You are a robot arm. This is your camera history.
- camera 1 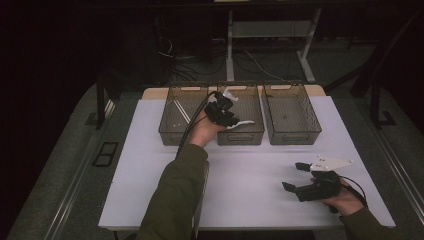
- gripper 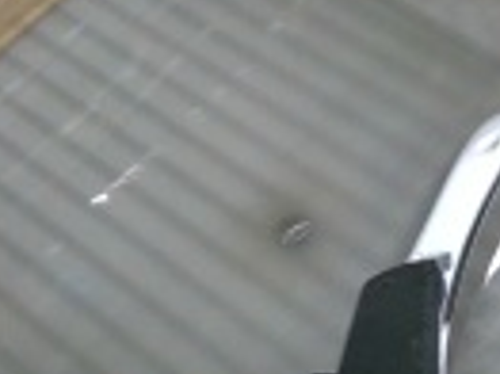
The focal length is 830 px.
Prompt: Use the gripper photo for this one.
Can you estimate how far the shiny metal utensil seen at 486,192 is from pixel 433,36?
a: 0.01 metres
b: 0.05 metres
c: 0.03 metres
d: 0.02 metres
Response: b

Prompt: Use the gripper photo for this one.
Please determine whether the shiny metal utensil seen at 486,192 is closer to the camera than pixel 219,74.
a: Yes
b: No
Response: a

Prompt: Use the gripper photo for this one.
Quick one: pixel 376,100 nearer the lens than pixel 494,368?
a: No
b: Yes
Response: a

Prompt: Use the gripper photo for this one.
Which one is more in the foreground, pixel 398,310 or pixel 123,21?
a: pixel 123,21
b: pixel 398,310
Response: b

